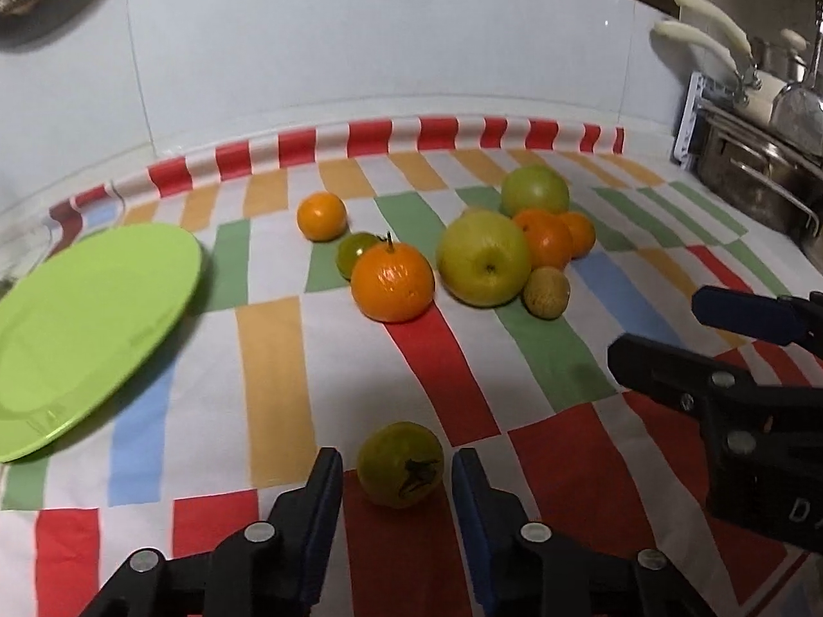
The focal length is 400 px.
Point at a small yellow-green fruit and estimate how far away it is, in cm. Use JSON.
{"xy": [400, 464], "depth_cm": 11.8}
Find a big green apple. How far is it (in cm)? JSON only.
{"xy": [485, 258], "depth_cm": 18.1}
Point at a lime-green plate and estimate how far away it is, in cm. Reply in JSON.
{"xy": [74, 333], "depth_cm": 19.2}
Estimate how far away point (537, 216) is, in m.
0.21
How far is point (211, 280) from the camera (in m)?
0.23
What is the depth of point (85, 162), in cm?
29.1
